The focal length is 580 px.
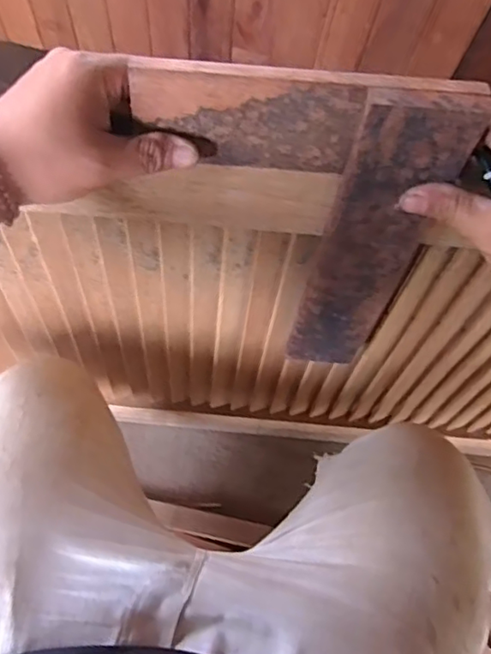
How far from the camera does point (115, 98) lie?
325 mm

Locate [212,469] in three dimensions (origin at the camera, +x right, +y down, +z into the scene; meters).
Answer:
(-0.047, 0.193, 0.783)

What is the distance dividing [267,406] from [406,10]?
0.544 m

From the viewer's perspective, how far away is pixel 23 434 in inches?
19.24

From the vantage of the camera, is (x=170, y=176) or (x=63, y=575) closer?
(x=170, y=176)

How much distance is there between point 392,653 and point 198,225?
34.8cm

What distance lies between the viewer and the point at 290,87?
0.319 meters

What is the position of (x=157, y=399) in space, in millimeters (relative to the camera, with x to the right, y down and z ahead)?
(-115, 94, 738)

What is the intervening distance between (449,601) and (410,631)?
0.147 ft

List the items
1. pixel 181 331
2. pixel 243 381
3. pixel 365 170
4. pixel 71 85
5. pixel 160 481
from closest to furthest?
1. pixel 71 85
2. pixel 365 170
3. pixel 181 331
4. pixel 243 381
5. pixel 160 481

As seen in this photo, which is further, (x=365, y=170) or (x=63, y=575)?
(x=63, y=575)

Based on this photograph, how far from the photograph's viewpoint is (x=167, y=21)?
89.6cm

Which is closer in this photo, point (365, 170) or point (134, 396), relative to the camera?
point (365, 170)

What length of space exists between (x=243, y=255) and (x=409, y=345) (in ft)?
0.698

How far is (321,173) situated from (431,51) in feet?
1.890

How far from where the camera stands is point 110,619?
1.418 feet

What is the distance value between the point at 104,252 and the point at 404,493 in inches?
13.12

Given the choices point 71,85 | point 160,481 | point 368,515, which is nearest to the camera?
point 71,85

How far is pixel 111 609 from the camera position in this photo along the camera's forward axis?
1.429 ft

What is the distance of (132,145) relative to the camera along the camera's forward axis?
1.082 feet

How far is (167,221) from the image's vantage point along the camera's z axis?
427 mm

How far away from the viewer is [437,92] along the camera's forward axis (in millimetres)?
320

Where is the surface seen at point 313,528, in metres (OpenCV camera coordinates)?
(0.059, 0.180, 0.520)
